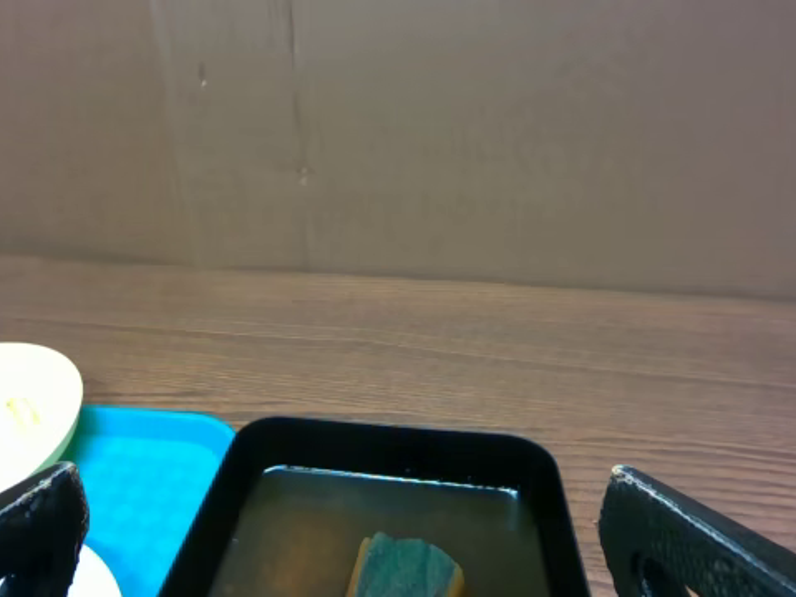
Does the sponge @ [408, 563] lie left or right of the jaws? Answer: right
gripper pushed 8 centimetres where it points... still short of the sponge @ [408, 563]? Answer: yes
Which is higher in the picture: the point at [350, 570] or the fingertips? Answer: the fingertips
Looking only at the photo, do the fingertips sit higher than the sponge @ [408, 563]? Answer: yes
